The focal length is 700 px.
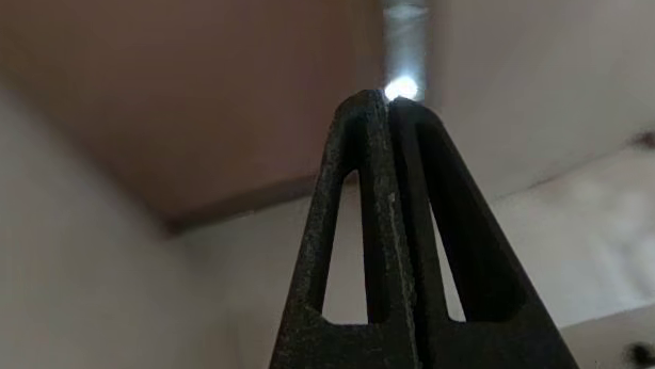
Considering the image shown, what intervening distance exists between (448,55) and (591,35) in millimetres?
130

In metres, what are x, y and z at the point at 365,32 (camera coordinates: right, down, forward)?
(0.034, -0.140, 0.628)

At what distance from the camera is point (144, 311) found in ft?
2.008

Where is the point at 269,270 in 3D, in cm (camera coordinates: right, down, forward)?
(-7.5, 10.8, 90.1)

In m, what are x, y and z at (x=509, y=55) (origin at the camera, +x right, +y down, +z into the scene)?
(0.149, -0.107, 0.565)

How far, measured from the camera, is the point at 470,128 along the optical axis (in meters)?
0.693

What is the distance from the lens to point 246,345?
0.874 metres

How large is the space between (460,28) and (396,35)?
9.3cm

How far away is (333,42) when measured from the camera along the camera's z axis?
668mm

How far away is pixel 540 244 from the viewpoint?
861mm

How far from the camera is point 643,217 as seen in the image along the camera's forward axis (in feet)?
2.805

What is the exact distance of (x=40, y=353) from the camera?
411mm

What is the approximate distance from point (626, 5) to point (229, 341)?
58.0 centimetres

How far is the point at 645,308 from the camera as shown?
2.737 feet

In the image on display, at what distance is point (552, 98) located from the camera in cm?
66.9
